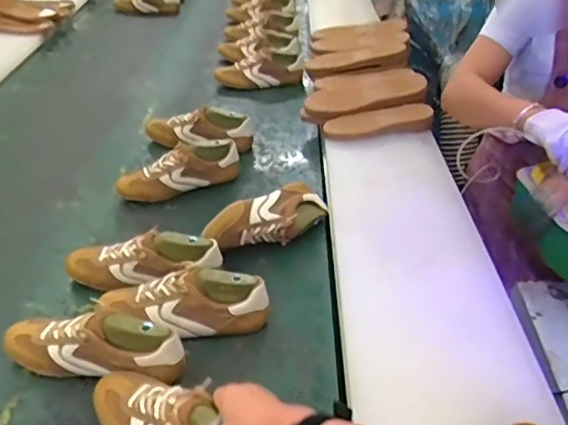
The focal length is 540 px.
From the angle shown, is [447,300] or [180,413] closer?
[180,413]

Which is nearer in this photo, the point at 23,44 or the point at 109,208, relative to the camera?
the point at 109,208

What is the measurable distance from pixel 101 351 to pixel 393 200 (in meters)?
0.568

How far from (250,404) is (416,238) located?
46.2 centimetres

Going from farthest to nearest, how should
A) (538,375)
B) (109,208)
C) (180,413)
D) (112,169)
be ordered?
(112,169)
(109,208)
(538,375)
(180,413)

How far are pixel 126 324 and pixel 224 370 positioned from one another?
0.543 feet

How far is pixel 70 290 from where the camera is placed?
0.861m

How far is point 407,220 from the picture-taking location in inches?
36.76

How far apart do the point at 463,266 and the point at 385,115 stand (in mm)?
468

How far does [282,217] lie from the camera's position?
92.7 cm

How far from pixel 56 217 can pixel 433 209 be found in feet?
2.312

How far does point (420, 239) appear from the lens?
888 millimetres

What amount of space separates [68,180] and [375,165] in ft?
2.092

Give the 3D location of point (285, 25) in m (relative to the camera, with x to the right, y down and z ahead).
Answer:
(0.005, -0.632, 1.858)

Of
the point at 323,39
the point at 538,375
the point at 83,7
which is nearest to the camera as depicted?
the point at 538,375

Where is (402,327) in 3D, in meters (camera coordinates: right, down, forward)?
(0.165, 0.161, 0.746)

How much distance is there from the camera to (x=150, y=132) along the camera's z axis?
1.267 m

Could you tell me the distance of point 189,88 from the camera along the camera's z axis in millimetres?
1545

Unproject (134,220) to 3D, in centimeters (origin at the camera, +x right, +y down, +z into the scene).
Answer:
(-28.3, 1.6, 102.5)

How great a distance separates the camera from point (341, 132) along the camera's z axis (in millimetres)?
1179

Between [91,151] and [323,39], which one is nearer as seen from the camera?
[91,151]

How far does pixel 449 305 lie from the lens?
752mm

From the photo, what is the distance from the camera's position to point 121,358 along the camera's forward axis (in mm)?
680
